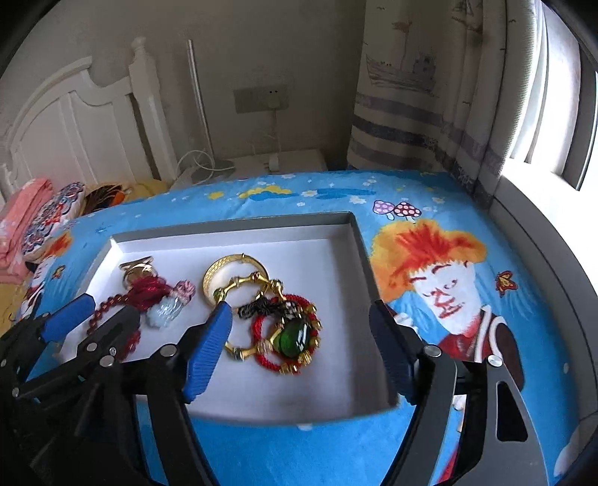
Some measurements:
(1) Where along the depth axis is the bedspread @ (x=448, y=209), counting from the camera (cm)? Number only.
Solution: 26.5
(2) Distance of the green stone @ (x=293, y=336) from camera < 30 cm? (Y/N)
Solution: Y.
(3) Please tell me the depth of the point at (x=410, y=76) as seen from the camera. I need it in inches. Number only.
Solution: 13.3
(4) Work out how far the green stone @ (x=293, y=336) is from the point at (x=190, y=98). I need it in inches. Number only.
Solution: 31.9
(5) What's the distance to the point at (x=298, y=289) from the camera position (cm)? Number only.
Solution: 19.1
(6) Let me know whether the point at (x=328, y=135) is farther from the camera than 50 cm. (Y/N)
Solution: Y.
